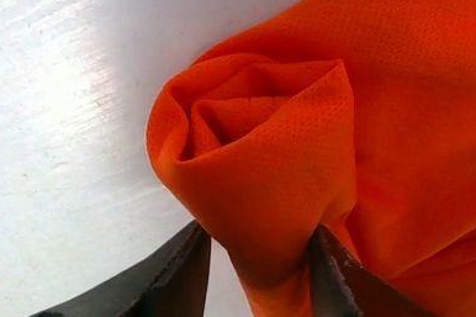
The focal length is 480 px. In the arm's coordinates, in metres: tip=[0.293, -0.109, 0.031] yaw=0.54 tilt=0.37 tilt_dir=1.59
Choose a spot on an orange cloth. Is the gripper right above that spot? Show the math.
Orange cloth: at (459, 107)
Where the gripper would land: (258, 233)
Gap right in the image ≈ 0.068 m
Gap up in the image ≈ 0.029 m
Image right, in the arm's axes = (cos(yaw), sin(yaw)) = (cos(0.54), sin(0.54)) = (0.858, 0.514)
Image up, in the arm's axes = (-sin(yaw), cos(yaw)) = (-0.514, 0.858)
Move = gap right · image right + gap up · image up = 0.068 · (0.858, 0.514) + 0.029 · (-0.514, 0.858) = (0.043, 0.060) m
New position = tip + move = (0.293, -0.109) + (0.043, 0.060) = (0.336, -0.049) m
Distance to move = √(0.043² + 0.060²) = 0.074 m
Lined up (within 0.02 m)? 0.074 ≥ 0.02, so no
